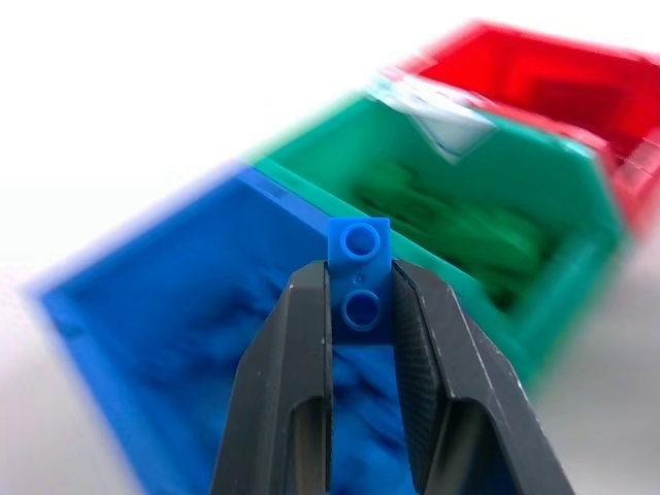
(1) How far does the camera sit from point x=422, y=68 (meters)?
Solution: Approx. 0.311 meters.
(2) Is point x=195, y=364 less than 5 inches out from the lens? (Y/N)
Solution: N.
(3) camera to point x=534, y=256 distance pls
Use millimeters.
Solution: Approx. 223 millimeters.
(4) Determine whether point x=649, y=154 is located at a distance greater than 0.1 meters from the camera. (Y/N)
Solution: Y.
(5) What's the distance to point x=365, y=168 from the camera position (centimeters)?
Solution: Approx. 28.8 centimeters.
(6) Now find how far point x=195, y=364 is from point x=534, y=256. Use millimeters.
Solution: Approx. 196 millimeters.
